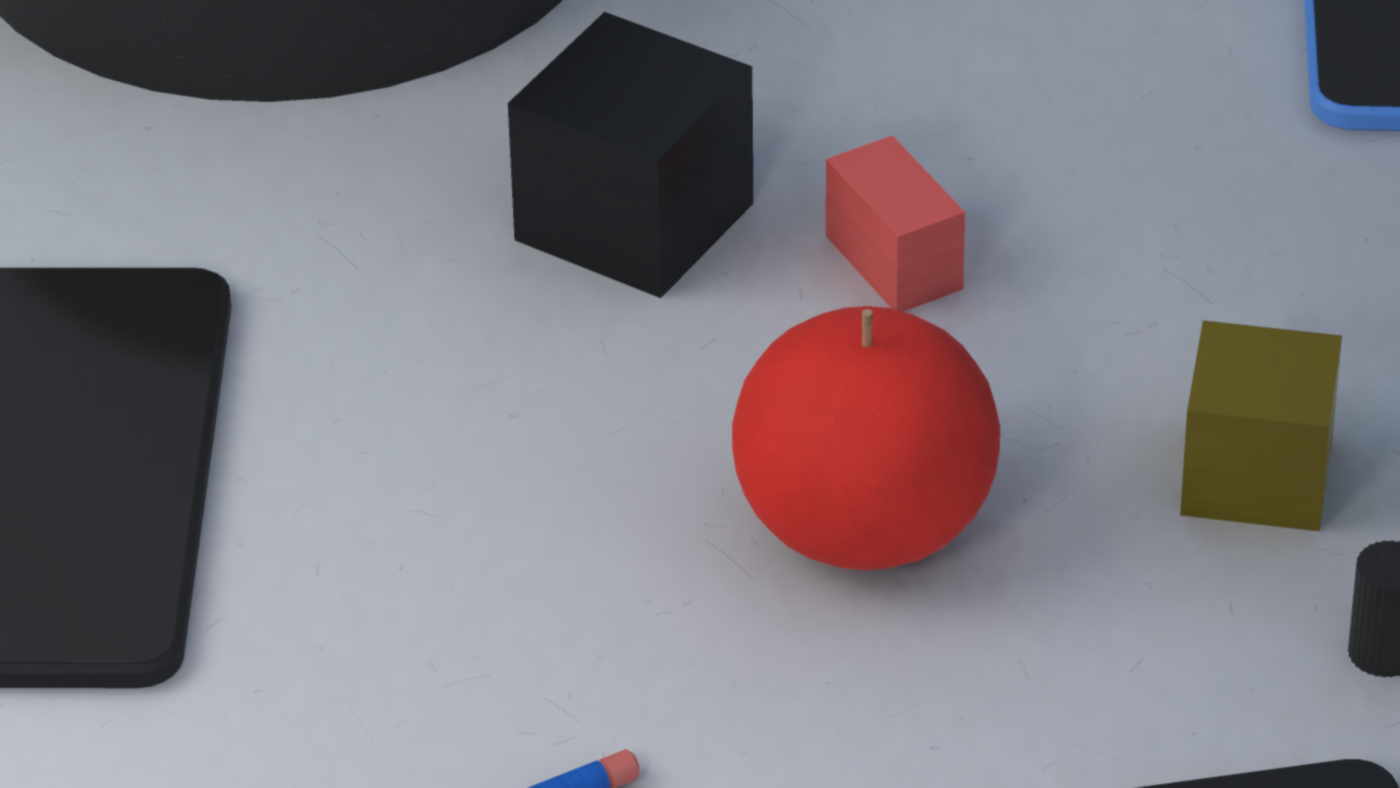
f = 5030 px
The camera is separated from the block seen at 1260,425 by one hundred twenty-five centimetres.
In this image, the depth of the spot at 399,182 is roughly one hundred thirty-eight centimetres.
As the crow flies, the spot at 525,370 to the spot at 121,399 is eleven centimetres.
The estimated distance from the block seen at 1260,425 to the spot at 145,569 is twenty-eight centimetres.
